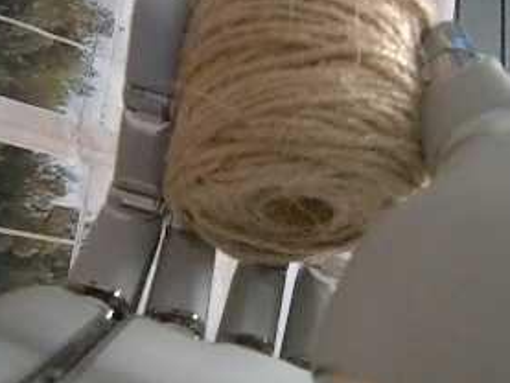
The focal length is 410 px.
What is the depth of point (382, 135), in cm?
8.7
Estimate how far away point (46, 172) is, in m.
0.410
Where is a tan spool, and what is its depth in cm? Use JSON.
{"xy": [302, 69], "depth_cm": 8.5}
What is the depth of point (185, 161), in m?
0.093
